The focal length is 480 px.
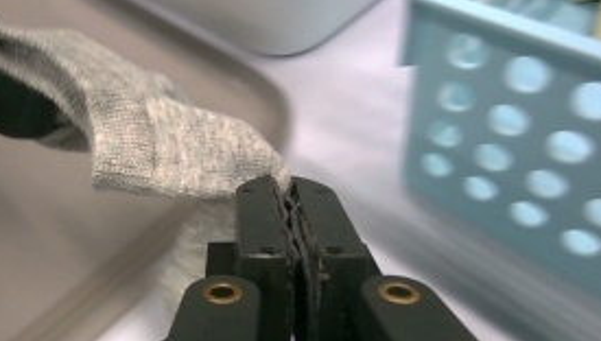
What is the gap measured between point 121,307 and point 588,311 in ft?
0.48

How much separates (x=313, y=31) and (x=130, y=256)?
5.24 inches

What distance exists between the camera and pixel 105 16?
266mm

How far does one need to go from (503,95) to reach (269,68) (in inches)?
4.99

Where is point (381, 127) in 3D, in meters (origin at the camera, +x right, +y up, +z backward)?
(0.032, 0.018, -0.203)

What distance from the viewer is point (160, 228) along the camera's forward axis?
0.569 ft

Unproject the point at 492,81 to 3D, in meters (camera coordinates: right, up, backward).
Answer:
(0.047, 0.022, -0.126)

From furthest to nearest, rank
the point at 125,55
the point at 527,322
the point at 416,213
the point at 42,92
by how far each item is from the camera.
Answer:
the point at 125,55 > the point at 416,213 > the point at 527,322 > the point at 42,92

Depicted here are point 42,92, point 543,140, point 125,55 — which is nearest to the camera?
point 42,92

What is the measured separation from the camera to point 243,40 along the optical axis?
23.3 centimetres

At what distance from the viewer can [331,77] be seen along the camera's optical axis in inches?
8.85

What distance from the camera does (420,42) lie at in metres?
0.13

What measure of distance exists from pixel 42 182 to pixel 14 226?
0.074ft

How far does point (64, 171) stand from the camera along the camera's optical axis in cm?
19.3

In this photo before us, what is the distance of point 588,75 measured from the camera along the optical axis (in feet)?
0.35

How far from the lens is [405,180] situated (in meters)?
0.18

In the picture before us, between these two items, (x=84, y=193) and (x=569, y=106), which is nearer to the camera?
(x=569, y=106)

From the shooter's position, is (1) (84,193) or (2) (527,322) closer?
(2) (527,322)

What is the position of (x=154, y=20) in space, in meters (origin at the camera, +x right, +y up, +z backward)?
(-0.082, 0.083, -0.258)

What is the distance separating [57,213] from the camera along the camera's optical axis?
180mm

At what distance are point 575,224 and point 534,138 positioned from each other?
2.9 cm

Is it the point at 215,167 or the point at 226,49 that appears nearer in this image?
the point at 215,167

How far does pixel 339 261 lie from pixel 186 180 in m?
0.05
